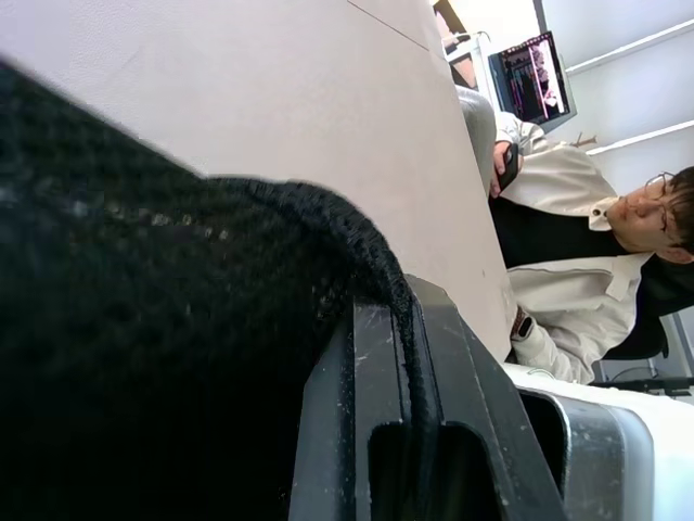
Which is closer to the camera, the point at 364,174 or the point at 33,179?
the point at 33,179

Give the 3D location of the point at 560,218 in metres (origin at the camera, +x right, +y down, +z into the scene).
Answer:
(0.501, -0.104, 1.004)

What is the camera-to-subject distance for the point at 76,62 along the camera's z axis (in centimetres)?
12.5

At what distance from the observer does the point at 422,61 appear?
1.533 feet

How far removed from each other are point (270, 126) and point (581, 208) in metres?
0.984

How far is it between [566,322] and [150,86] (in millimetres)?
1066

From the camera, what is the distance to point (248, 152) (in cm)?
18.6

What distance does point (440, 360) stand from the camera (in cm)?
6.5

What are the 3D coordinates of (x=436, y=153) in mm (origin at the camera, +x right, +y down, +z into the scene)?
(91, -112, 440)

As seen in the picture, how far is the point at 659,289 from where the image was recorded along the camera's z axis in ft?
3.205

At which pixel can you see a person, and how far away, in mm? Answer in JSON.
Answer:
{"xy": [586, 250], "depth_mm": 995}

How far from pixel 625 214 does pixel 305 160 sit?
37.74 inches

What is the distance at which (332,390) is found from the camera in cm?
6.2

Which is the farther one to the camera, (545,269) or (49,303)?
(545,269)

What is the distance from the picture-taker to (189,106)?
0.530 feet

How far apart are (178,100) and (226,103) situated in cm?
2.6

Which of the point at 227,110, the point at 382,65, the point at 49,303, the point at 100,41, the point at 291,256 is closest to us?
the point at 49,303

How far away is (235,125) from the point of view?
7.18 inches

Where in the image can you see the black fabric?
(142, 327)
